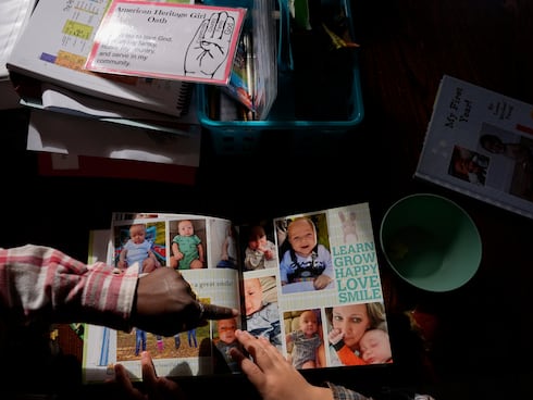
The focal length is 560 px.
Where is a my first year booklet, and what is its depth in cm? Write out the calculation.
Location: (257, 280)
Endpoints: (85, 326), (381, 285)
Apparent span = sqrt((381 - 85)^2 + (326 - 285)^2) = 299 px
Actual span: about 38.3 cm
Distance from the camera = focal length * actual span / apparent span = 560 * 38.3 / 299 = 71.7 cm
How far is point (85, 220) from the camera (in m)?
0.763
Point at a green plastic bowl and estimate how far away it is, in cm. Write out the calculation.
Location: (431, 242)
Endpoints: (388, 209), (472, 276)
Apparent span = sqrt((472 - 388)^2 + (276 - 209)^2) = 107 px
Actual span: about 14.2 cm
Distance from the camera = focal length * actual span / apparent span = 560 * 14.2 / 107 = 74.3 cm
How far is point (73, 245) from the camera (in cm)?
75.4
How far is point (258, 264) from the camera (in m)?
0.732
